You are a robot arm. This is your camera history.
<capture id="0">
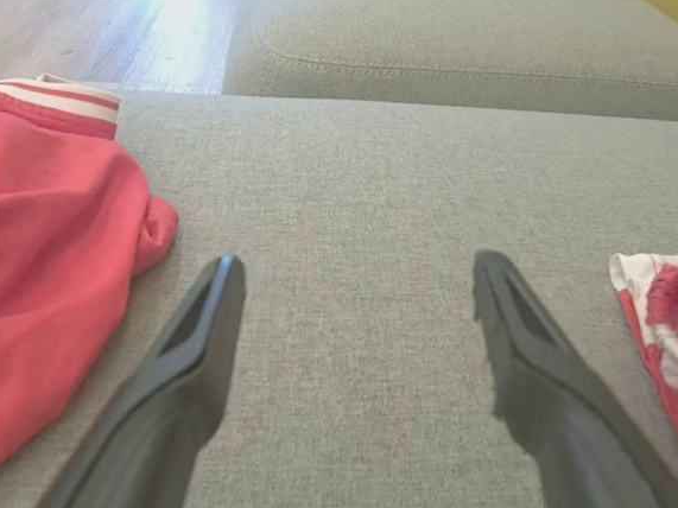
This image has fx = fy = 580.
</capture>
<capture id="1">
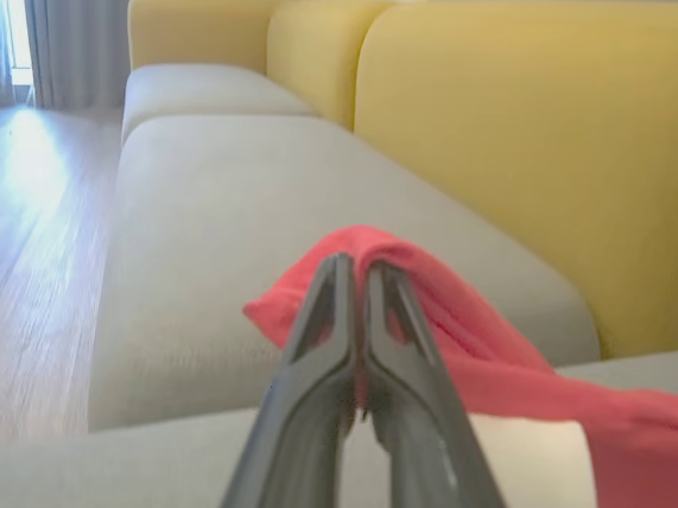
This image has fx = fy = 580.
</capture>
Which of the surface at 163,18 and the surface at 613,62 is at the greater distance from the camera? the surface at 163,18
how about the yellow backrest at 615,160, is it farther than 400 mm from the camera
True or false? true
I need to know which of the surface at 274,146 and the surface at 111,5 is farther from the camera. the surface at 111,5
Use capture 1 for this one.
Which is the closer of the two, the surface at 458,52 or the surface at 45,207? the surface at 458,52
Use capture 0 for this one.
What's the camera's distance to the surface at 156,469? 71 mm
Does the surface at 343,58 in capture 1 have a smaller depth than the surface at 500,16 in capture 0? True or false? false
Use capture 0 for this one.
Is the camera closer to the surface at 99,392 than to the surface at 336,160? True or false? true
